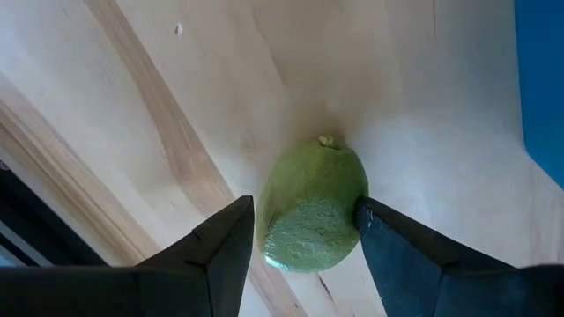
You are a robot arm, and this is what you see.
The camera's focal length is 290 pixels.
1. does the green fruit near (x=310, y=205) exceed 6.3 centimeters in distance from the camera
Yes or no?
yes
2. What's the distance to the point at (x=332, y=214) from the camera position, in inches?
4.0 inches
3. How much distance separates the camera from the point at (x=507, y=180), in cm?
12.6 centimeters
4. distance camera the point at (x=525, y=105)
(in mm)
107 millimeters
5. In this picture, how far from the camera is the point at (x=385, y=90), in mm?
109 millimeters
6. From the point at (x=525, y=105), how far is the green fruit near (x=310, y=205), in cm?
9.0 centimeters
